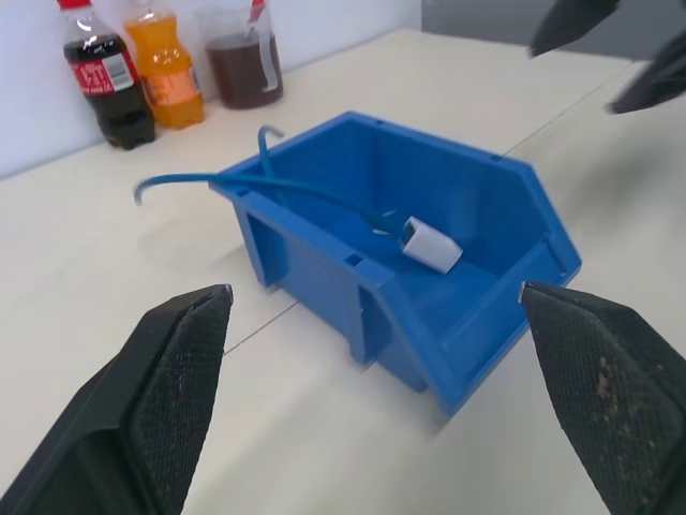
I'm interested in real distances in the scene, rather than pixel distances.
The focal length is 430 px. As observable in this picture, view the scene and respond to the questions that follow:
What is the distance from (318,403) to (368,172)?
0.561 feet

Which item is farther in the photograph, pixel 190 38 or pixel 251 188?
pixel 190 38

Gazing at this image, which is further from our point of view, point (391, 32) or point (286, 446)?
point (391, 32)

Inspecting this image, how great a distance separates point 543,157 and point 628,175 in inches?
2.73

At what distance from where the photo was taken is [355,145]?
30.6 cm

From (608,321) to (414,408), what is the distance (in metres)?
0.146

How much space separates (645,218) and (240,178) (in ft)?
0.918

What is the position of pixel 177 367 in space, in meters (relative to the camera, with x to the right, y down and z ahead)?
(-0.028, 0.018, 0.070)

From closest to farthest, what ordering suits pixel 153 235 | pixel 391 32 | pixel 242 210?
pixel 242 210 < pixel 153 235 < pixel 391 32

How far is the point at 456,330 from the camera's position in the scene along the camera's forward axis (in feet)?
0.624

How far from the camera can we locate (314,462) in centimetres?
19.0

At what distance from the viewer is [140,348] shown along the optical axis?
0.068 metres

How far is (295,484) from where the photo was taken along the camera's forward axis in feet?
0.604

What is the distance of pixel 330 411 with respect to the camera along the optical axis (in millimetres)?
209

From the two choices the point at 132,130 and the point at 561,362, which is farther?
the point at 132,130

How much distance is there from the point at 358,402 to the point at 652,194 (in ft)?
0.923

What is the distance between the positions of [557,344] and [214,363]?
0.071 m

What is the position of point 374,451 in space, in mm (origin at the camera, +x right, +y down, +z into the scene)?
(15, 87, 191)

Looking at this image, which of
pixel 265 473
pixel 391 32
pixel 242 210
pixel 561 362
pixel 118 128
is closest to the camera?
pixel 561 362

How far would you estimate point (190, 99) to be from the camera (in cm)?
53.0

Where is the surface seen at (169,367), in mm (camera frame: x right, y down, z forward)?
(-28, 17, 68)

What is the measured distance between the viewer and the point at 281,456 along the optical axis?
19.4 centimetres

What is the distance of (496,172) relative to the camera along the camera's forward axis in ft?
0.765
